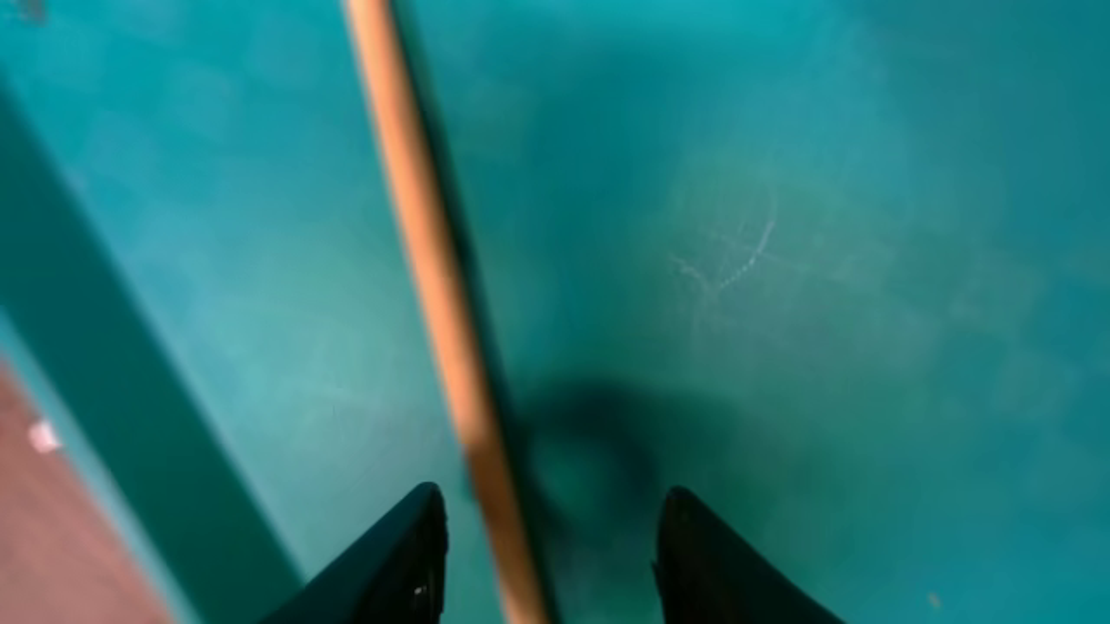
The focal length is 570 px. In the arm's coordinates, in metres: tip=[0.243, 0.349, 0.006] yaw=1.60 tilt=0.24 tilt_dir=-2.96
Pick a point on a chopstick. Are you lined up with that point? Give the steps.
Chopstick: at (434, 297)
Where the gripper would land: (551, 486)
Offset right in the picture ≈ -0.021 m
Offset up in the picture ≈ 0.036 m
Picture right, in the arm's axes = (cos(yaw), sin(yaw)) = (cos(1.60), sin(1.60)) = (-0.029, 1.000)
Picture up, in the arm's axes = (-sin(yaw), cos(yaw)) = (-1.000, -0.029)
Move = offset right × picture right + offset up × picture up = -0.021 × (-0.029, 1.000) + 0.036 × (-1.000, -0.029) = (-0.035, -0.022) m
New position = tip + move = (0.243, 0.349) + (-0.035, -0.022) = (0.208, 0.327) m
Distance to move = √((-0.035)² + (-0.022)²) = 0.041 m
Lined up (within 0.02 m)? 0.041 ≥ 0.02, so no
